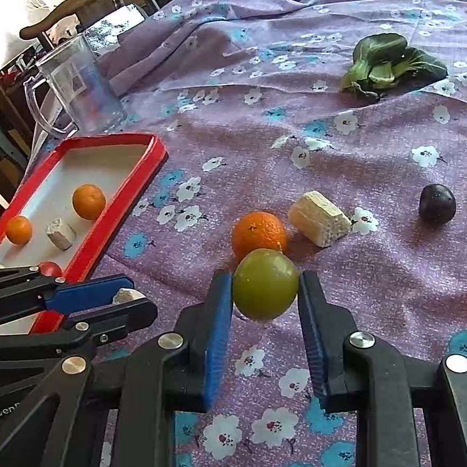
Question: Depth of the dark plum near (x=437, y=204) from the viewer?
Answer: about 0.187 meters

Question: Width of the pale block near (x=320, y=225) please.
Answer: about 0.038 meters

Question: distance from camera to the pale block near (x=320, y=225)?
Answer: about 0.198 meters

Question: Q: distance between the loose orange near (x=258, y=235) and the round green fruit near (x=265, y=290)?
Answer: about 0.085 meters

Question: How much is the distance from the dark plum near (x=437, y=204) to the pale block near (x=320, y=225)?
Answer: about 0.078 meters

